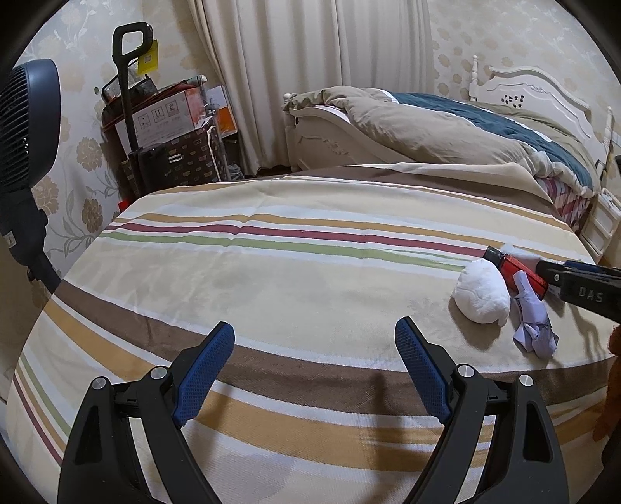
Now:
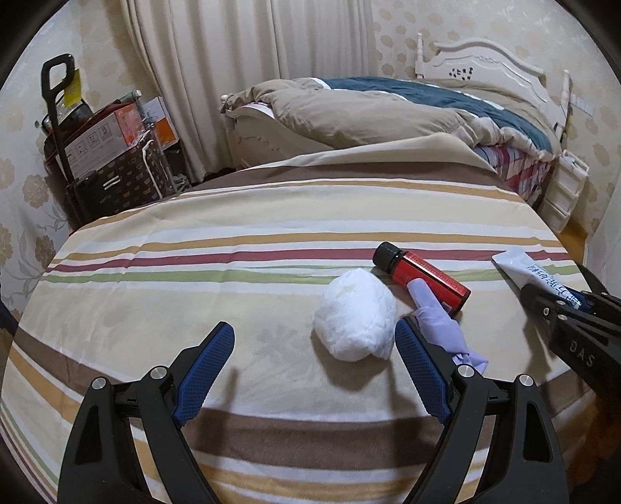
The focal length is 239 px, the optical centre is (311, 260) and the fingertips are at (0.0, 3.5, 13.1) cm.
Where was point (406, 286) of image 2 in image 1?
[512, 276]
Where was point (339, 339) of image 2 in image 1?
[485, 303]
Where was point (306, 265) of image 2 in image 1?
[433, 254]
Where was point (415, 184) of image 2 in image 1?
[496, 204]
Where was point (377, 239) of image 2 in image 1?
[479, 242]
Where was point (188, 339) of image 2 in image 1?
[332, 305]
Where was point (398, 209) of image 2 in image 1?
[488, 222]
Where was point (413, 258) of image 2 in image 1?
[512, 260]
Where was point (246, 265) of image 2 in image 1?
[382, 247]
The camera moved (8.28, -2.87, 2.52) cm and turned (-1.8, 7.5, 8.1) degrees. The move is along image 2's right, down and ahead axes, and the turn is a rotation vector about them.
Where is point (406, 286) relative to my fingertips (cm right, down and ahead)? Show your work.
In image 1: (512, 276)
Lens distortion: too large to triangulate
Depth ≈ 14.4 cm
Right of the camera ≈ 6.1 cm
Down from the camera ≈ 1.6 cm
Offset = (right, down, depth) − fingertips = (6.1, 1.6, 14.4) − (0.0, 3.5, 13.1) = (6.1, -1.9, 1.3) cm
Between the fingers? no
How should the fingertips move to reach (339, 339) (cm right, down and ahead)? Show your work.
In image 1: (485, 303)
Lens distortion: too large to triangulate
Depth ≈ 10.9 cm
Right of the camera = (x − centre x) × depth ÷ focal length = (339 − 311) × 10.9 ÷ 239 = 1.3 cm
Down from the camera = (y − centre y) × depth ÷ focal length = (339 − 260) × 10.9 ÷ 239 = 3.6 cm
Offset = (right, down, depth) − fingertips = (1.3, 3.6, 10.9) − (0.0, 3.5, 13.1) = (1.3, 0.1, -2.2) cm
Between the fingers? yes
